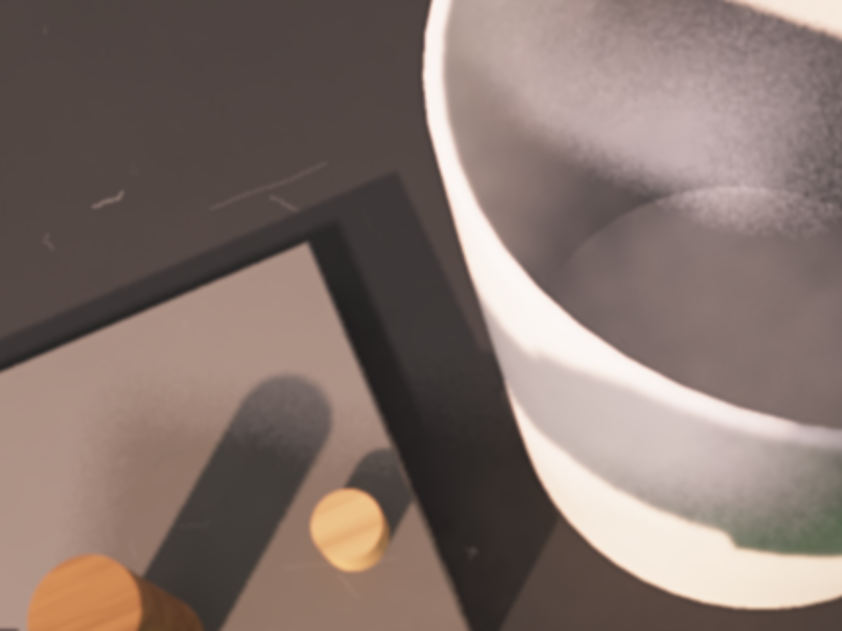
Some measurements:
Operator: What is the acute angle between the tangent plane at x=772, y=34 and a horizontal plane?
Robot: about 87°
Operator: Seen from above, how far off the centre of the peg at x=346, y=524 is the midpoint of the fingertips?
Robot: about 0.027 metres
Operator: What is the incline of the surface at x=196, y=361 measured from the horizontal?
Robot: about 0°
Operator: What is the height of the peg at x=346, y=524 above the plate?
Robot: about 0.007 metres
